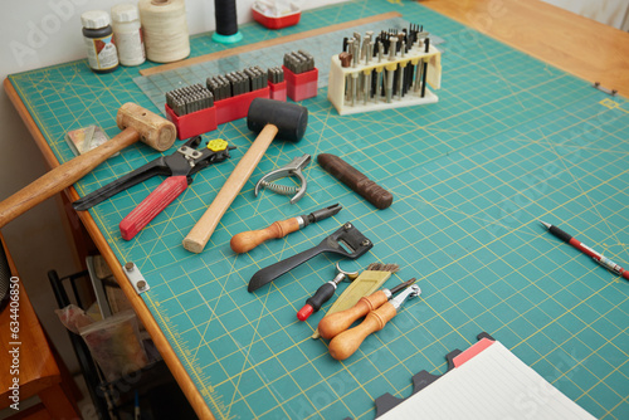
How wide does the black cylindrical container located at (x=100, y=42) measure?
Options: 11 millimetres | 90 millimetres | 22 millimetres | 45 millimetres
45 millimetres
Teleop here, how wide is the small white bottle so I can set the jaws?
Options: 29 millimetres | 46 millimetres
46 millimetres
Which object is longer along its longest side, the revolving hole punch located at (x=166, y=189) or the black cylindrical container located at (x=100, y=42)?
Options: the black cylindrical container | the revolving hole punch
the revolving hole punch
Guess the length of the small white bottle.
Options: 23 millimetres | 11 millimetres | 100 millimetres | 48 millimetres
100 millimetres
